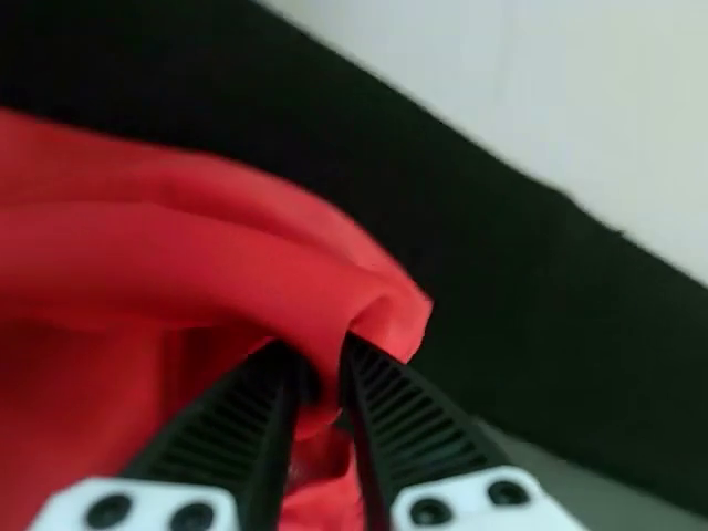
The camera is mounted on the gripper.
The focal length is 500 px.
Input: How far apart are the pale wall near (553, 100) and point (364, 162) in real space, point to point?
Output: 11 cm
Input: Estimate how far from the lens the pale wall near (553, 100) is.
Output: 26 cm
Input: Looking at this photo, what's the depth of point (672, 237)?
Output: 30 cm
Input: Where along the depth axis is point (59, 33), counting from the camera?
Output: 21 cm
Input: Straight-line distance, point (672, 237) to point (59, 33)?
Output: 34 cm
